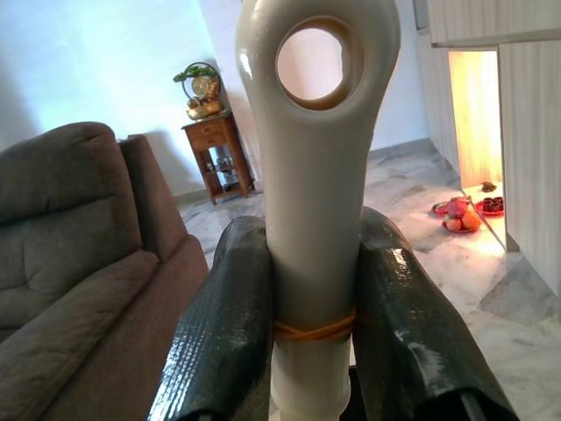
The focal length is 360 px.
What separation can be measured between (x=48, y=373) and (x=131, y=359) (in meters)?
0.175

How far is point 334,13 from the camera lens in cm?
6.0

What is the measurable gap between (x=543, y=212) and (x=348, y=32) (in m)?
1.266

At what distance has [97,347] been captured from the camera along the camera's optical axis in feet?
2.794

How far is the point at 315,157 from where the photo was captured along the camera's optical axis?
0.063 m

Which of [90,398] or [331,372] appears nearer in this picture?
[331,372]

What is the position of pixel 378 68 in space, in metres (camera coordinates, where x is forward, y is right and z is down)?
(0.068, 0.018, -0.027)

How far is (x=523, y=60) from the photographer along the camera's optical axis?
1.030 meters

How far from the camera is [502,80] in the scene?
1212mm

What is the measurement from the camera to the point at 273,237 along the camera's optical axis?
2.92 inches

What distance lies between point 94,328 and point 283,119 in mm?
959

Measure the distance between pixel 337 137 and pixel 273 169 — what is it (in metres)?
0.014

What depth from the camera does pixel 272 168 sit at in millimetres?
69

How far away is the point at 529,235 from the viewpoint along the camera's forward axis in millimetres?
1206

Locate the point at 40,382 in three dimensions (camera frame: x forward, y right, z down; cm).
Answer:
(79.8, -53.7, 38.4)

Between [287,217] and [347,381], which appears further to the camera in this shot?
[347,381]

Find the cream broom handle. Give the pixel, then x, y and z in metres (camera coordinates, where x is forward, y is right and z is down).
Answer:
(320, 174), at (0.065, 0.007, -0.006)

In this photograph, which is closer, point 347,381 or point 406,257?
point 406,257
